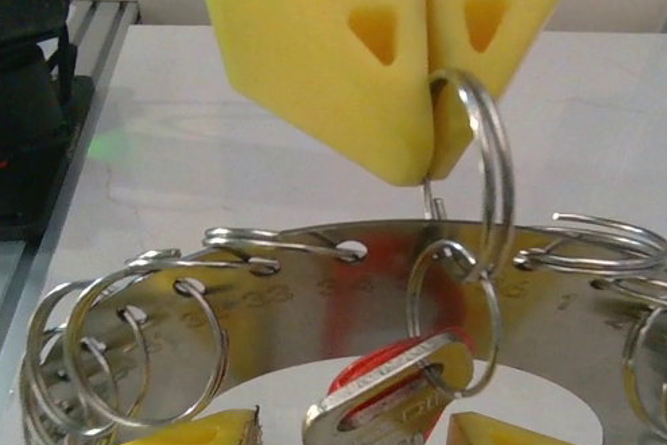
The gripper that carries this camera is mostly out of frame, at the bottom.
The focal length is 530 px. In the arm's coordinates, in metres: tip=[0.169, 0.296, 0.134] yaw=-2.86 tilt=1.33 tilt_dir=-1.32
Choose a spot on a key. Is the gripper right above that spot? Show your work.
Key: at (383, 411)
Going straight down, the gripper lands at: (353, 436)
Gap right in the image ≈ 0.003 m
Gap up in the image ≈ -0.003 m
Image right, in the arm's axes = (cos(yaw), sin(yaw)) = (cos(-2.86), sin(-2.86)) = (-0.961, -0.278)
Image up, in the arm's axes = (-sin(yaw), cos(yaw)) = (0.278, -0.961)
Move = gap right * image right + gap up * image up = 0.003 * (-0.961, -0.278) + (-0.003) * (0.278, -0.961) = (-0.004, 0.002) m
Target = tip + move = (0.169, 0.296) + (-0.004, 0.002) = (0.165, 0.298) m
Length of the move = sqrt((-0.004)^2 + 0.002^2) = 0.004 m
Lined up (within 0.02 m)? 0.004 < 0.02, so yes
